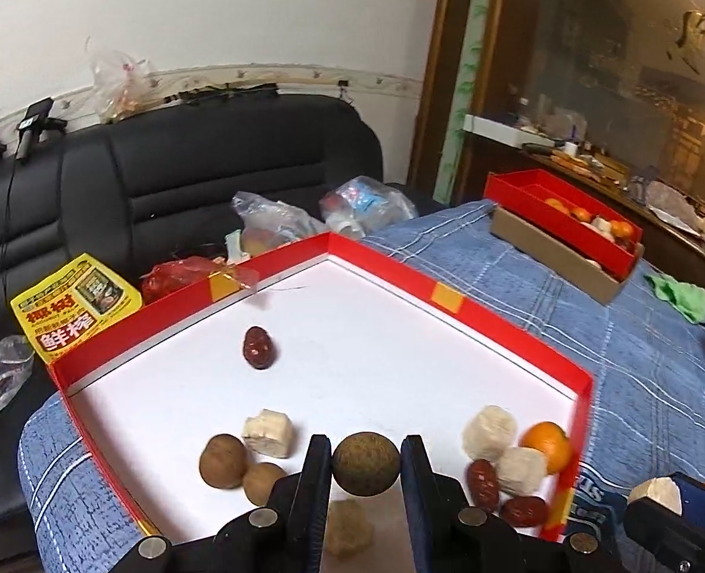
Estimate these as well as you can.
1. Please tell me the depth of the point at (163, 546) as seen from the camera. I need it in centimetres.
about 5.7 centimetres
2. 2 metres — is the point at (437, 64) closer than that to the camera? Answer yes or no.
yes
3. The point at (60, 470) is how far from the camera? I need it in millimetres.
about 132 millimetres
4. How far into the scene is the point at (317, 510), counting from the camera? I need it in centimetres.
about 7.6 centimetres
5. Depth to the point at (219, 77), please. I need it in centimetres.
about 104.8 centimetres
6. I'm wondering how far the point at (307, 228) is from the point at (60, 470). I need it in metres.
about 0.761 metres
